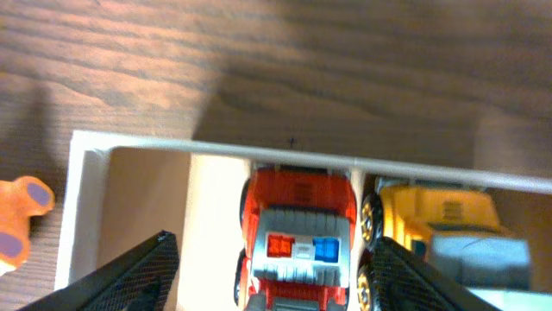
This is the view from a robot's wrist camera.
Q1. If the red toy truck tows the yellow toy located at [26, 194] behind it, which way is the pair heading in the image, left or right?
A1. right

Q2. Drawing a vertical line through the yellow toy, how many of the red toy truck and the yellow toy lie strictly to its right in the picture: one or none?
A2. one

